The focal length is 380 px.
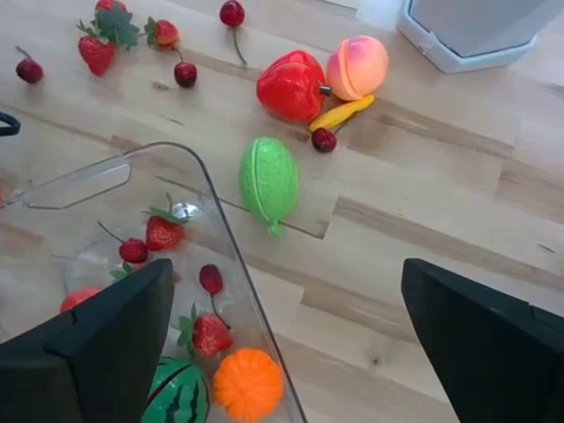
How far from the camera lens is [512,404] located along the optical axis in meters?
0.071

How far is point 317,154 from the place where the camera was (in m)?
0.355

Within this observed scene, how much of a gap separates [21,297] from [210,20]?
319 millimetres

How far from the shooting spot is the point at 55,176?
1.142 ft

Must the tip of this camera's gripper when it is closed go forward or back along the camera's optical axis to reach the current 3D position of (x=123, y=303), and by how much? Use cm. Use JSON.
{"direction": "back", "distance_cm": 3.5}

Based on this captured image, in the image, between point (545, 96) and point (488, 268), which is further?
point (545, 96)

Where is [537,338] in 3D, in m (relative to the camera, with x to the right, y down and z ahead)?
(0.042, 0.021, 0.066)

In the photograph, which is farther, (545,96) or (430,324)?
(545,96)

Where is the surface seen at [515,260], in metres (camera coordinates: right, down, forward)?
(0.199, 0.042, 0.337)

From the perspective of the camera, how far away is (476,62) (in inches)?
13.96

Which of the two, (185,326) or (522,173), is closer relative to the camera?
(185,326)

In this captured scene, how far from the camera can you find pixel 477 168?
1.161ft

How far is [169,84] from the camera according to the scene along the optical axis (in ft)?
1.212

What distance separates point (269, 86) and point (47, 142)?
221 mm

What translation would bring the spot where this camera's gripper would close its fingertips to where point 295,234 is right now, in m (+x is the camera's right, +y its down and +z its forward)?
(0.006, 0.003, 0.230)

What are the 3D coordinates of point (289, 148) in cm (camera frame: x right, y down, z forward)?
(0.7, -5.8, 35.6)

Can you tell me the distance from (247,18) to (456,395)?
0.388 meters

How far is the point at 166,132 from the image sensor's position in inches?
14.12

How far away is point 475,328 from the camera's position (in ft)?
0.263

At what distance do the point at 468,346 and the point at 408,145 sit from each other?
0.300 m

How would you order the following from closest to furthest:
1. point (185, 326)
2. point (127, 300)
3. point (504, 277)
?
point (127, 300)
point (185, 326)
point (504, 277)

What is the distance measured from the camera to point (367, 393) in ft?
1.027

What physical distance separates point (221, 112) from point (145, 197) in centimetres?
10.8

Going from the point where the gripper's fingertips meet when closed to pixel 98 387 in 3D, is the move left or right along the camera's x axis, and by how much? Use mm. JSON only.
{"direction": "left", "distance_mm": 36}

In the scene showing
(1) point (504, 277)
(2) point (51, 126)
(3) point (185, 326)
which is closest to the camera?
(3) point (185, 326)

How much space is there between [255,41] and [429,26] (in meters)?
0.162

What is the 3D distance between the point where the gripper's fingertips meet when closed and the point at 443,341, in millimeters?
40
